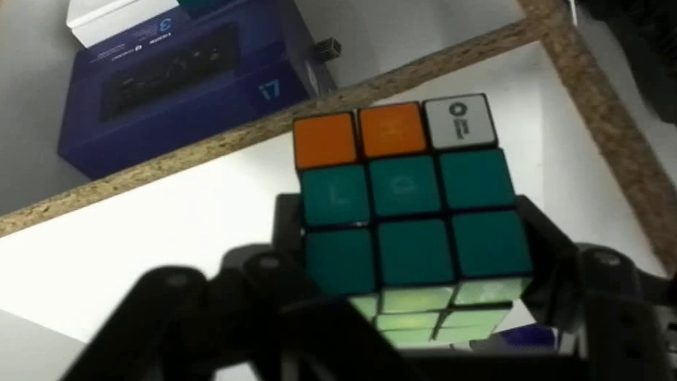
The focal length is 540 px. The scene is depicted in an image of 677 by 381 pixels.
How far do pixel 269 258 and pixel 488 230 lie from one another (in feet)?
0.19

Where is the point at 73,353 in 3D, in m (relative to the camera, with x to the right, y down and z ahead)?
(-0.160, 0.098, 0.315)

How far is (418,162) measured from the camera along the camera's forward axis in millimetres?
151

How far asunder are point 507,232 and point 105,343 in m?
0.10

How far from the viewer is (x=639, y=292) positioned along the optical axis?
0.11m

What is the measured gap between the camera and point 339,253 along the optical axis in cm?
13.9

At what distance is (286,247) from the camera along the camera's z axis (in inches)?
5.16

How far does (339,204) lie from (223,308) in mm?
47

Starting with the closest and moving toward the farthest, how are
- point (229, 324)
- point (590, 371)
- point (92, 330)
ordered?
point (590, 371) < point (229, 324) < point (92, 330)

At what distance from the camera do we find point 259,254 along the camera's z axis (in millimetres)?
123

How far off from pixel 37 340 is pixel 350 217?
24.8 centimetres

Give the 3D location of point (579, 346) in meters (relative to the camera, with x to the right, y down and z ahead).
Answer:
(0.041, 0.027, 0.093)

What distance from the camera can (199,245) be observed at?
0.850 feet

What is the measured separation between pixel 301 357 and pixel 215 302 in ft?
0.09

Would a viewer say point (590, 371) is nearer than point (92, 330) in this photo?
Yes

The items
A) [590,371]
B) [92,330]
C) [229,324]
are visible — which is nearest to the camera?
[590,371]

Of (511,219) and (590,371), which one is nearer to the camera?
(590,371)

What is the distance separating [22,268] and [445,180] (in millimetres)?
221

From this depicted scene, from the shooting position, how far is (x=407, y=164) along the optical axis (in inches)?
5.93

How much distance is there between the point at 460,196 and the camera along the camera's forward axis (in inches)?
5.74

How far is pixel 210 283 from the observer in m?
0.12

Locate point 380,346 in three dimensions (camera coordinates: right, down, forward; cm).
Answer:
(0.7, 2.5, 8.6)

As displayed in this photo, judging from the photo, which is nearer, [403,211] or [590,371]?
[590,371]
